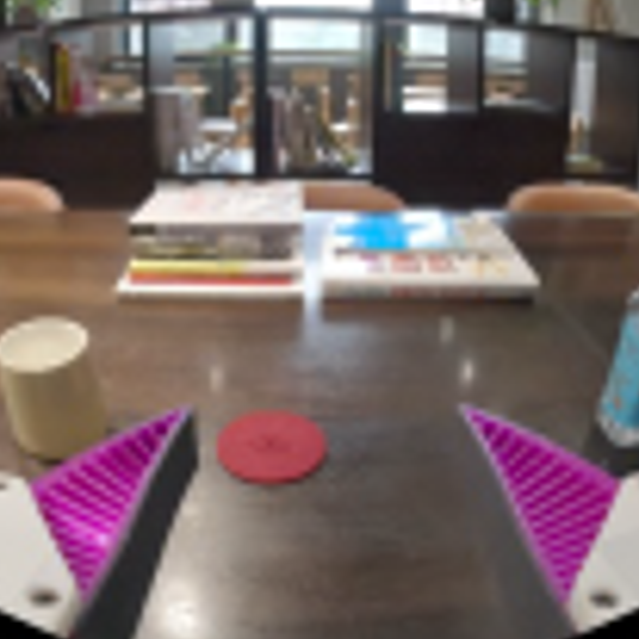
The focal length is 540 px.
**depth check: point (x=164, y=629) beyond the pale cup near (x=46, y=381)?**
no

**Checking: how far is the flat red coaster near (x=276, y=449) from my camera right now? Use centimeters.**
43.0

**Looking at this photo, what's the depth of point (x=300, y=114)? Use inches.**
69.7

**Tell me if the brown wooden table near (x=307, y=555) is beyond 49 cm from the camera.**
no

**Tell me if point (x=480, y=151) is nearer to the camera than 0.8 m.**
no

